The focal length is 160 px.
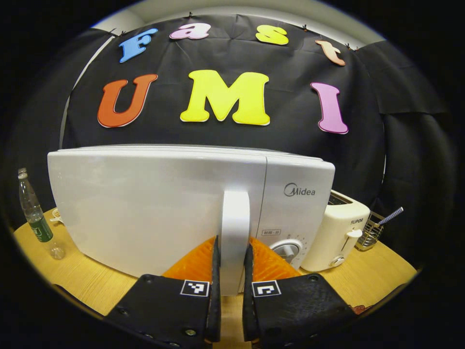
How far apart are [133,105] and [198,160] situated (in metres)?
0.648

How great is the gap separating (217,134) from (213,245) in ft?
1.672

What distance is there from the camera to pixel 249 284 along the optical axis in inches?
2.52

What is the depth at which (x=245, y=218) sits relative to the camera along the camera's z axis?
0.329 ft

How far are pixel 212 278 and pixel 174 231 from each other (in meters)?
0.065

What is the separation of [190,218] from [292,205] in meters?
0.086

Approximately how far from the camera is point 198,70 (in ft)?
1.698

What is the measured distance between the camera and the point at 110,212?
0.385ft

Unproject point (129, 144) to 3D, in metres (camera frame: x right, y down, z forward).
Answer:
(-0.423, -0.143, 0.526)

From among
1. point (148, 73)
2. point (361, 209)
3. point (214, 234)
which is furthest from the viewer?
point (148, 73)

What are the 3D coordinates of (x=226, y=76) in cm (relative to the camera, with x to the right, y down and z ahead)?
(-2.4, -46.7, 53.2)

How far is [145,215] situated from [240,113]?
21.40 inches

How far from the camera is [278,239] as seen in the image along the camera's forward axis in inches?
5.01

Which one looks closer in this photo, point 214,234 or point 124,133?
point 214,234

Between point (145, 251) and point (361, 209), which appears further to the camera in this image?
point (361, 209)

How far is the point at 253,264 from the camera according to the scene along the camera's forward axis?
8.6 cm

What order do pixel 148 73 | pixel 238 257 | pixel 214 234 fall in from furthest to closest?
pixel 148 73
pixel 214 234
pixel 238 257

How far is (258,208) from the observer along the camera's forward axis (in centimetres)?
12.0

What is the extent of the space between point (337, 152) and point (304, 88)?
35.0 centimetres

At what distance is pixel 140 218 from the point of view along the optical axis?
11.9 cm

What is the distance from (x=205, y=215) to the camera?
0.393ft

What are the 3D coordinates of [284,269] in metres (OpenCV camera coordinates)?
(0.034, 0.069, 0.078)

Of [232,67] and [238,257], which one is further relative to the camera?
[232,67]
